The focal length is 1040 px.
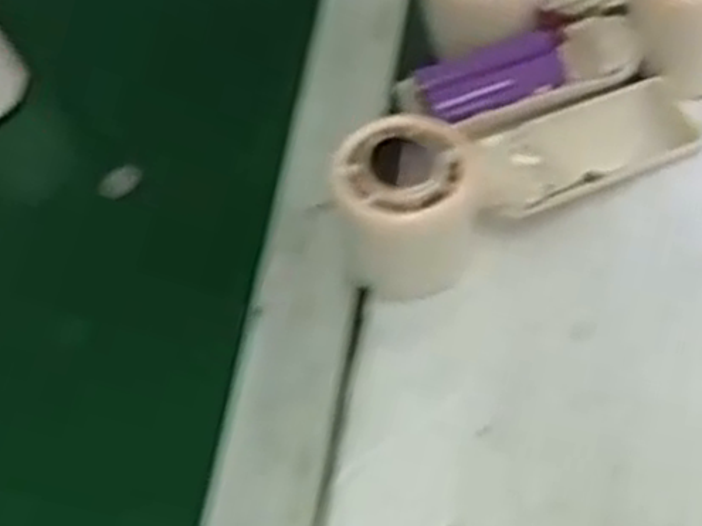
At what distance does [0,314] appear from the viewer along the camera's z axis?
0.624 meters

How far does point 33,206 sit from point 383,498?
30.3 centimetres

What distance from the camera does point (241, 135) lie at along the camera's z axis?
62.3cm

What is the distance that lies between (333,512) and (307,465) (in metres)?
0.030

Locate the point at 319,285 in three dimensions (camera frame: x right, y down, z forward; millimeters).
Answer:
(-11, 10, 467)

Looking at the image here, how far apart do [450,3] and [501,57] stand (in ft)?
0.113

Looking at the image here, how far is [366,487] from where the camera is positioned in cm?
40.2

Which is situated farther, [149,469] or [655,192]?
[149,469]

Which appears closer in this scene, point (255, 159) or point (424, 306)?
point (424, 306)

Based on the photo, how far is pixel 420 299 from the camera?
441 mm

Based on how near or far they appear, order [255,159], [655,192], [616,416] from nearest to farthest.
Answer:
[616,416] → [655,192] → [255,159]

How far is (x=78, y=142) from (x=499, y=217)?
265 millimetres

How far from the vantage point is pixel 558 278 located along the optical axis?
42.8cm

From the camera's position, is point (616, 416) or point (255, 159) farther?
point (255, 159)

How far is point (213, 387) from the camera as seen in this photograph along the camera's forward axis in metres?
0.661

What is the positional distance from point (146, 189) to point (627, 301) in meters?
0.308

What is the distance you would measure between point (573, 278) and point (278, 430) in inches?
5.25

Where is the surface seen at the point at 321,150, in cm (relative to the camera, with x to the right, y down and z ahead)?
(-1.2, -5.3, 51.7)

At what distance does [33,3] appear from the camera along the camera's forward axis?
22.82 inches

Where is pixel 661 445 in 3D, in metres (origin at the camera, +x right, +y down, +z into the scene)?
(0.117, 0.070, 0.383)

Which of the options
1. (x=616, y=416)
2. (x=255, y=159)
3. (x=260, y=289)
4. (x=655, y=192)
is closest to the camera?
(x=616, y=416)

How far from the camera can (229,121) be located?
619mm

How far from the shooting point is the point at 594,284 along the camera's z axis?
0.423 m
